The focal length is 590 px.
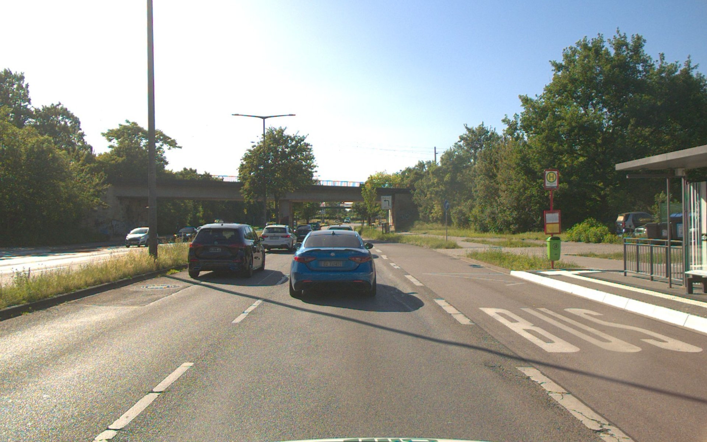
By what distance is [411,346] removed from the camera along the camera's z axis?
25.6ft

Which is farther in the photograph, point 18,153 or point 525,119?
point 18,153

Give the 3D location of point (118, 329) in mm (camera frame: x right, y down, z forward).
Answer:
(-3629, 1610, 8972)

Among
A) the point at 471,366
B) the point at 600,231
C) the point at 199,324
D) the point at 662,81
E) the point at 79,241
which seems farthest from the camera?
the point at 79,241

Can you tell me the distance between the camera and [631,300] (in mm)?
11556

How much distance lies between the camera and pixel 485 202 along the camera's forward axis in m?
52.0

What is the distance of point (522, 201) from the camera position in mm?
44890

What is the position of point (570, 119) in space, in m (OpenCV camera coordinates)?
(13.92, -6.15, 39.06)

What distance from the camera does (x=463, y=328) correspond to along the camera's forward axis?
914 cm

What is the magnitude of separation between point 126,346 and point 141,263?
34.5 feet

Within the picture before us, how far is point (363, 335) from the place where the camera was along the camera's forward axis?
8452mm

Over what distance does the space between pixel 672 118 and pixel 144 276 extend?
36.0 metres

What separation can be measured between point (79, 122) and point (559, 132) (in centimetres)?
5940

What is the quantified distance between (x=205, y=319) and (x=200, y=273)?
20.7ft

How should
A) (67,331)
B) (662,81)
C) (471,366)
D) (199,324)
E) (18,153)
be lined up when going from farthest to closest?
(18,153) > (662,81) > (199,324) > (67,331) > (471,366)

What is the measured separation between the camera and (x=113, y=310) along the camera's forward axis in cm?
1111

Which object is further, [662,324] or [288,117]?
[288,117]

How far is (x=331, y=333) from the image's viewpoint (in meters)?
8.64

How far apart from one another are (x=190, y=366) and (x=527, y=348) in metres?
4.18

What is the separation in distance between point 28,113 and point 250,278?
69.5 m

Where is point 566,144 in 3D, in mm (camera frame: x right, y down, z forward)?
(13673, -4591, 39143)

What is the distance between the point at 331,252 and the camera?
11.9m

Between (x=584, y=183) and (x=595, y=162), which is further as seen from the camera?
(x=595, y=162)
